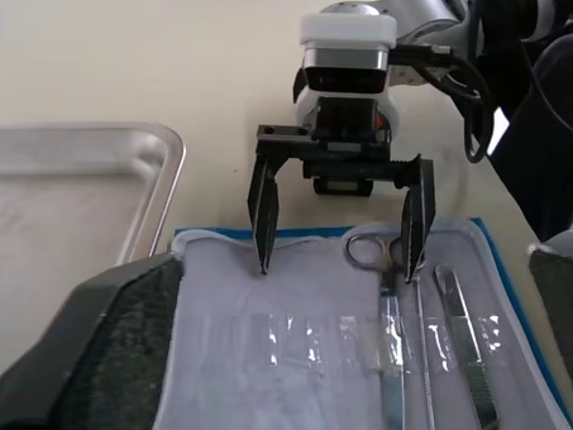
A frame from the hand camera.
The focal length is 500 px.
farther from camera: the spot at pixel 400,277 than the spot at pixel 94,220? no
farther from camera: the spot at pixel 270,178 than the spot at pixel 333,429? yes
farther from camera: the spot at pixel 143,359 than the spot at pixel 421,8? no
Estimate depth: the spot at pixel 376,172. Tell me briefly. Around 29.0 centimeters.
In the actual world, the spot at pixel 400,277 is how far from the spot at pixel 376,172? Tell me briefly. Best guess: 6.4 centimeters.
Compute the norm of the vector from the spot at pixel 333,429 to the spot at pixel 143,359. Tell me briefly. Best guess: 14.6 centimeters.
Please compute the straight-line distance between the spot at pixel 270,178 and the spot at pixel 421,8. Tell me briefly. Looks like 15.8 centimeters.
